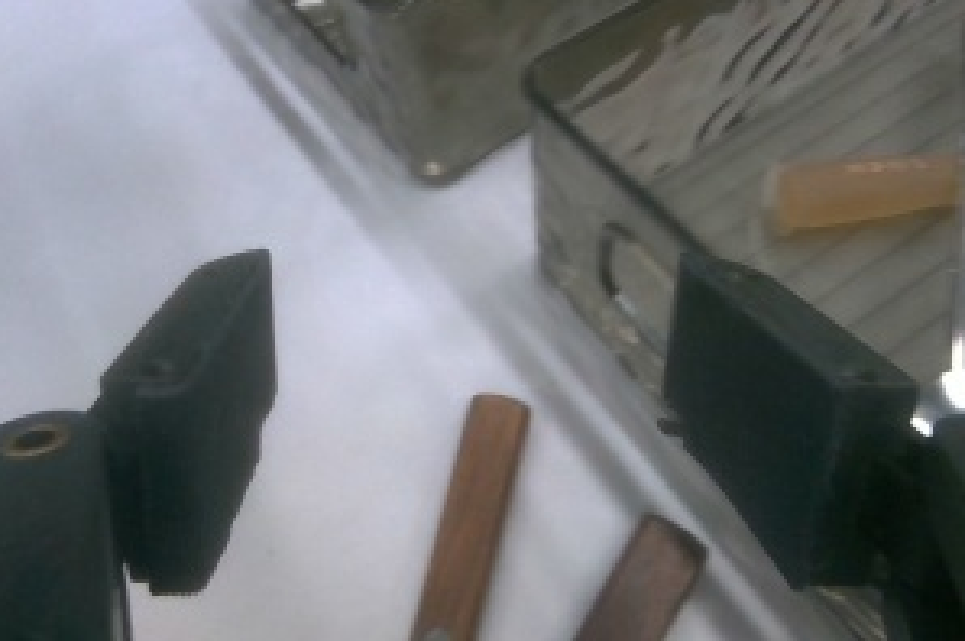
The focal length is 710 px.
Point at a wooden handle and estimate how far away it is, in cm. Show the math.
Pixel: (497, 422)
Edges: (444, 514), (501, 528)
Size in the image = sqrt((501 - 444)**2 + (528 - 514)**2) = 59 px
True size ~ 1.4 cm
Depth = focal length * true size / size in the image = 710 * 1.4 / 59 = 16.8 cm
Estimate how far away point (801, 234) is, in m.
0.20
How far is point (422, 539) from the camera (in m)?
0.18
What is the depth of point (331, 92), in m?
0.27
